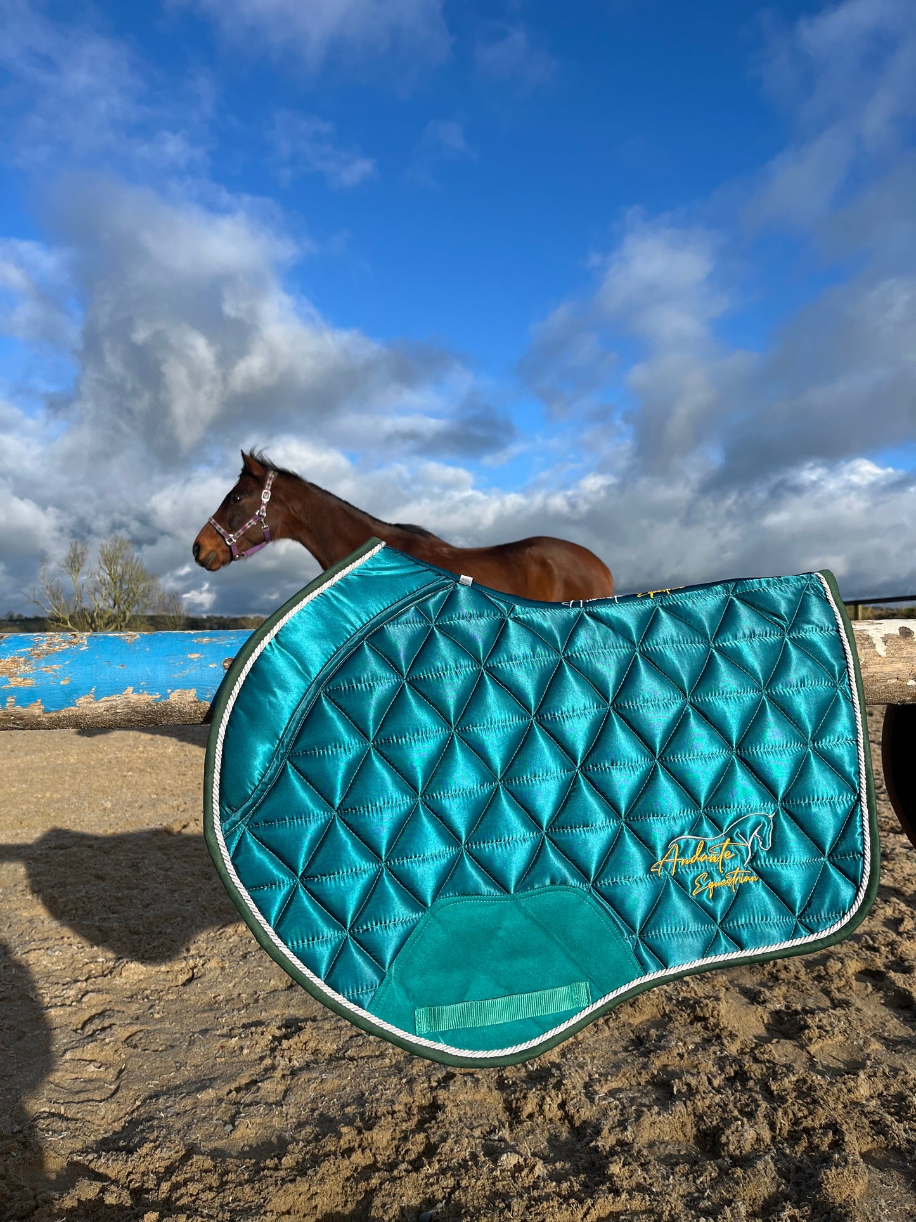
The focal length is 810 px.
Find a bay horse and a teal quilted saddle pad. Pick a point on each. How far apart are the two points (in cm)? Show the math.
Bay horse: pixel (349, 528), depth ≈ 337.4 cm
Teal quilted saddle pad: pixel (537, 794), depth ≈ 90.2 cm
Offset in the image plane ≈ 76.9 cm
Depth offset = 337.4 - 90.2 = 247.2 cm
Distance = √(offset in the image plane² + depth offset²) = √(76.9² + 247.2²) = 258.9 cm
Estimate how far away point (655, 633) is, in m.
0.948
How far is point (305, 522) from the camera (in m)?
3.461
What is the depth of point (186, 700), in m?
1.306
